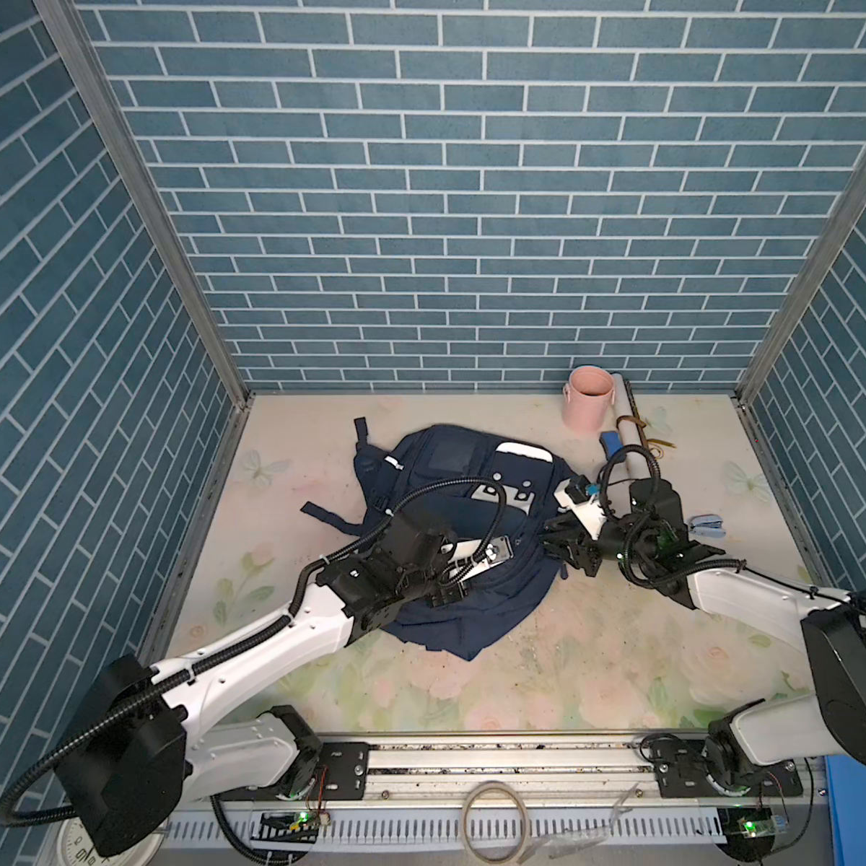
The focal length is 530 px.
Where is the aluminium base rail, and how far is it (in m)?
(484, 797), 0.734 m
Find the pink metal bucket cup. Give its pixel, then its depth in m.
(589, 394), 1.096 m
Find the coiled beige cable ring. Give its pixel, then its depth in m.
(524, 849), 0.680 m
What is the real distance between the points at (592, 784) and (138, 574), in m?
0.796
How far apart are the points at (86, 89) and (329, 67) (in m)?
0.350
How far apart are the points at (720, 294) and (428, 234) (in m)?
0.592
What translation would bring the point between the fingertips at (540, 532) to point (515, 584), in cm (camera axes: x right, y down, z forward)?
-4.4, 7.5, -3.3
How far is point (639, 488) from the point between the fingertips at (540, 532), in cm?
19.5
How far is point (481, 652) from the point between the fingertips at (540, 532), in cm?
21.5
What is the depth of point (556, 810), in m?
0.730
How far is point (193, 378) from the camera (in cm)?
107.6
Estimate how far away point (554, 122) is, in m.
0.824
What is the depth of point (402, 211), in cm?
93.3
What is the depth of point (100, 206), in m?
0.806
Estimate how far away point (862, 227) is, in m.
0.922
